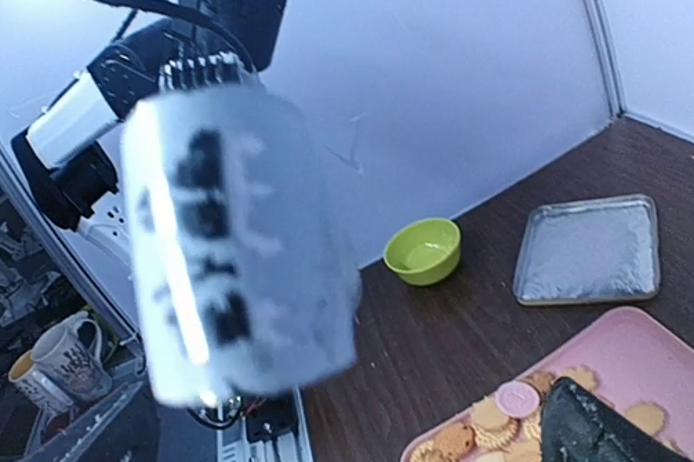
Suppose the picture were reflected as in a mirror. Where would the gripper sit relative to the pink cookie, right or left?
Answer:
right
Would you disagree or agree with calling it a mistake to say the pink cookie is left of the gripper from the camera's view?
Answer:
agree
